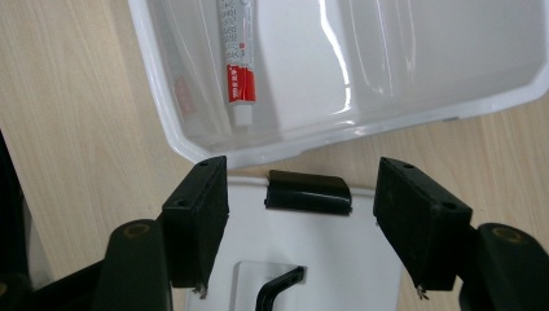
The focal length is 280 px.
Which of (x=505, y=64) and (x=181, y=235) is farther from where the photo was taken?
(x=505, y=64)

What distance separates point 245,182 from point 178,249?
0.503 ft

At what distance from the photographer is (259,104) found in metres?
0.242

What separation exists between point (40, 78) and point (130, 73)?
0.071 m

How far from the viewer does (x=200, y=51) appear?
0.237m

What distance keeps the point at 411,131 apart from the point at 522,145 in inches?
4.46

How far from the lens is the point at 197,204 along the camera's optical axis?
72mm

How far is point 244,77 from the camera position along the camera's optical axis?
220mm

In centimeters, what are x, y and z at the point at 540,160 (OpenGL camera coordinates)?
(25.6, -0.5, -26.9)

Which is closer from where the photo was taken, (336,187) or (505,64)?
(336,187)

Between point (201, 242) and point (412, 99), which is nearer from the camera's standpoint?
point (201, 242)

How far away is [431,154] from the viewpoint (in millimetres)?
259

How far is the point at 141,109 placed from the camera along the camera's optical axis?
235 mm

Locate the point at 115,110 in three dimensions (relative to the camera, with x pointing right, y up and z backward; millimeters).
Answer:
(-132, 37, -234)

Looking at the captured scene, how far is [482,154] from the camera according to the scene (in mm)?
264

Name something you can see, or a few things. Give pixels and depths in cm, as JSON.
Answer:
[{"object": "toothpaste tube", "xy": [237, 61], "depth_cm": 22.0}]

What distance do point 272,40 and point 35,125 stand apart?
0.208 m

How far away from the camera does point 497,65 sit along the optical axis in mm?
258
